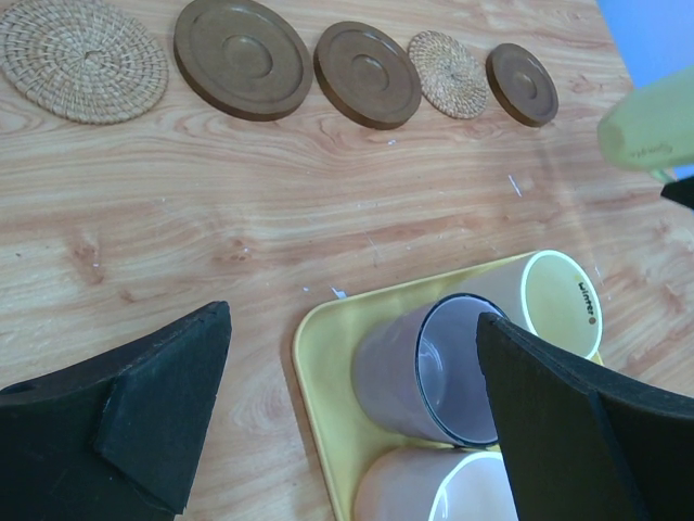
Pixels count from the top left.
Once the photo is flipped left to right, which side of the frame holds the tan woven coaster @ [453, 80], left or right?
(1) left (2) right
1

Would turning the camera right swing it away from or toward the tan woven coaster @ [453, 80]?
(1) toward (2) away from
1

